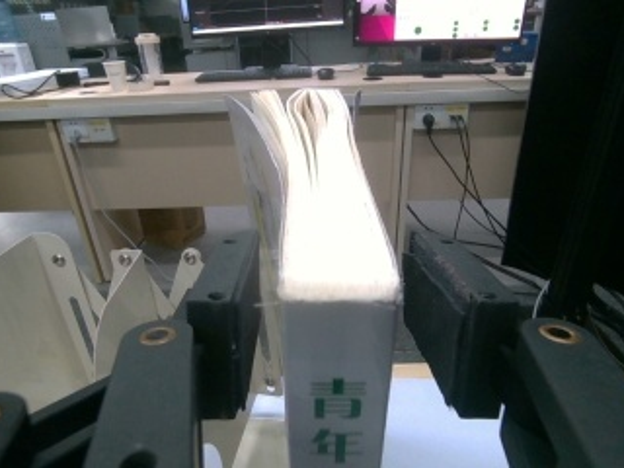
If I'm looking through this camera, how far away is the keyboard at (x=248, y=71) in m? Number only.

1.68

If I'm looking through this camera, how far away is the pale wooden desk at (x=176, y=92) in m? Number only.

1.38

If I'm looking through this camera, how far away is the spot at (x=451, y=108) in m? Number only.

1.39

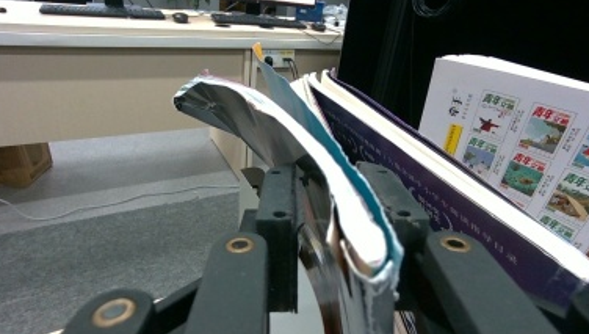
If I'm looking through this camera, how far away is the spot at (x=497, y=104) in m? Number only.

0.25

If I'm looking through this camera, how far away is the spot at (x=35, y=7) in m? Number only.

1.28

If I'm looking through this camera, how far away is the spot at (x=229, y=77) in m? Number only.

1.46

